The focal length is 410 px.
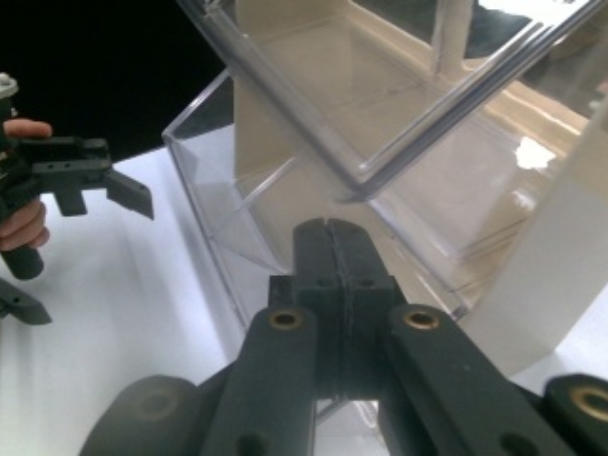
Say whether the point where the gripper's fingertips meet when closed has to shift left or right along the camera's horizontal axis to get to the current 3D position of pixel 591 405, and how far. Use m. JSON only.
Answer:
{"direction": "right", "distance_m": 0.031}

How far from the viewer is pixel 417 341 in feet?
0.211

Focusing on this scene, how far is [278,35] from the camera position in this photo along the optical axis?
1.055 feet

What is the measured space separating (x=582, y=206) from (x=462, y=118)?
0.078 meters

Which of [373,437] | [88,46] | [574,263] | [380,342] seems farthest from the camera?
[88,46]

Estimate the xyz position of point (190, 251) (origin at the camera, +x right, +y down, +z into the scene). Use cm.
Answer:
(-9.7, 2.0, 35.3)

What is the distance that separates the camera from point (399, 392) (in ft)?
0.225

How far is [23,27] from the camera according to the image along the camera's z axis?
102.8cm

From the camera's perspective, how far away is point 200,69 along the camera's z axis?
1.299 meters

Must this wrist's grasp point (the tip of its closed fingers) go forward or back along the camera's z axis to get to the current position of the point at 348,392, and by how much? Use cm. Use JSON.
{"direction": "back", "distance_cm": 3.1}

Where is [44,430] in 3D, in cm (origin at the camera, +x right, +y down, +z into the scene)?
(-16.9, 13.2, 26.1)

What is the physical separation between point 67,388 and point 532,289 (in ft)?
0.955

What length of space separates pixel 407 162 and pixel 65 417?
28.6 centimetres

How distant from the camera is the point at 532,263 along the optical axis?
0.492 ft

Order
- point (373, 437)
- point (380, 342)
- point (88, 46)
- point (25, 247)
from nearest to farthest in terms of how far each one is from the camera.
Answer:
point (380, 342) < point (373, 437) < point (25, 247) < point (88, 46)

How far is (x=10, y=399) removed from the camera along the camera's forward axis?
10.90 inches

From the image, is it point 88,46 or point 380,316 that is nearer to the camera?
point 380,316

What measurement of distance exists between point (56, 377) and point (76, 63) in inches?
44.33

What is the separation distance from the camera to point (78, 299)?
32.9 centimetres

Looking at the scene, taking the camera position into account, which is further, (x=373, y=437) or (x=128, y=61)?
(x=128, y=61)

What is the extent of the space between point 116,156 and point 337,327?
4.859 ft

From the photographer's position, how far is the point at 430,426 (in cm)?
5.4

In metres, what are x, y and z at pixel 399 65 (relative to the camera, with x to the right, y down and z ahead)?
(0.060, -0.103, 0.262)

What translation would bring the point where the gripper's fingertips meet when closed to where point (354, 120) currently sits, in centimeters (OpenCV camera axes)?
(2.3, -6.6, 11.7)

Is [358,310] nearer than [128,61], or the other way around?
[358,310]

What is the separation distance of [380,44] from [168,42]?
1.110m

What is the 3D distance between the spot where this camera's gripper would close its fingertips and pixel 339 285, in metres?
0.032
